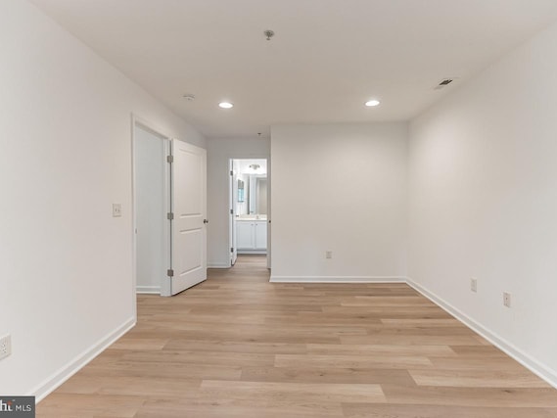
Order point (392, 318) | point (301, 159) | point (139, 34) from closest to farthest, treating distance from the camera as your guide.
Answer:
point (139, 34), point (392, 318), point (301, 159)

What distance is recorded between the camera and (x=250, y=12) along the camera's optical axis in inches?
73.0

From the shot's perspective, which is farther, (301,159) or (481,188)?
(301,159)

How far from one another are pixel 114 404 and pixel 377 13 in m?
2.85

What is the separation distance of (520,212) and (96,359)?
3375 mm

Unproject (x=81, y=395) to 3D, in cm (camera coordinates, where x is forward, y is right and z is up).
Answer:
(183, -120, -114)

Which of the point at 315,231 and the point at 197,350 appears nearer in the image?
the point at 197,350

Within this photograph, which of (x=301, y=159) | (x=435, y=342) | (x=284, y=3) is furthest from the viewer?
(x=301, y=159)

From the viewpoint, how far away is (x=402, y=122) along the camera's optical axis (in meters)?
4.40

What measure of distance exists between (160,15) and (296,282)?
3646 millimetres

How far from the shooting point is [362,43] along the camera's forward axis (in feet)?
7.21

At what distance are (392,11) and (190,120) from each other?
10.4 ft

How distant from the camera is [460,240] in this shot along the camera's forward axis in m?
3.03

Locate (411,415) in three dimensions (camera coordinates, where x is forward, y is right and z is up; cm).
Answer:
(165, 74, -114)

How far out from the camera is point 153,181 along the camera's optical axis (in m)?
3.88

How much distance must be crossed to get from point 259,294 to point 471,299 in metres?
2.38

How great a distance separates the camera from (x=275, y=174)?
14.7ft

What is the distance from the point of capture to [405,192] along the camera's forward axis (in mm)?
4433

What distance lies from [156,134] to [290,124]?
6.23ft

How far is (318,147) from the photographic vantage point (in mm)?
4464

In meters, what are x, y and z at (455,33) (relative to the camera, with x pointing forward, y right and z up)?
(2.08, 1.24, 1.23)

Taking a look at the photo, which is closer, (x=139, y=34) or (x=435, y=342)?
(x=139, y=34)

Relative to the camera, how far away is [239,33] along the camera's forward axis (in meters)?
2.08
